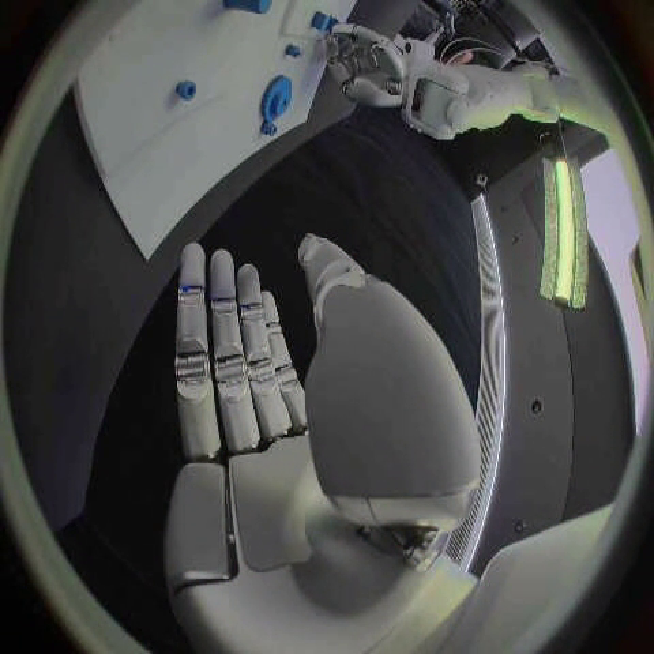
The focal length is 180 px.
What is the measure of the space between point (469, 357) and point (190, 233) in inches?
70.41

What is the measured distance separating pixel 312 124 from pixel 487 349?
2.068 meters

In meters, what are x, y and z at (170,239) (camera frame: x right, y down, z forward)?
(-0.223, -0.102, 0.203)

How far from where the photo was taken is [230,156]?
0.669ft

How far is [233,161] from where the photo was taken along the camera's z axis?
0.712 feet

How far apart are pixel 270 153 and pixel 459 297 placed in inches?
60.36

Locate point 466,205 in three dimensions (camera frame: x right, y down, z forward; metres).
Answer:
(2.029, -1.366, 1.908)

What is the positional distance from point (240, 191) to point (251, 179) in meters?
0.034

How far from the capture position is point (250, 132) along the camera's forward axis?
0.671ft

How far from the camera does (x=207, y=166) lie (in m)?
0.176

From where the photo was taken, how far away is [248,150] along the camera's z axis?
23.2 cm

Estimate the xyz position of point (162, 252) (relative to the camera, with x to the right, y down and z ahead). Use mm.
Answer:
(-236, -86, 200)

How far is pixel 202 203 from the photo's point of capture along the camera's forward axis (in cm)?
22.9

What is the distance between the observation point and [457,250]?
135.0cm

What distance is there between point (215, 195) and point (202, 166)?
84mm

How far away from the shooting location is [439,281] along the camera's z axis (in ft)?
3.475

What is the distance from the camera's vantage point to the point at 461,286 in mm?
1286
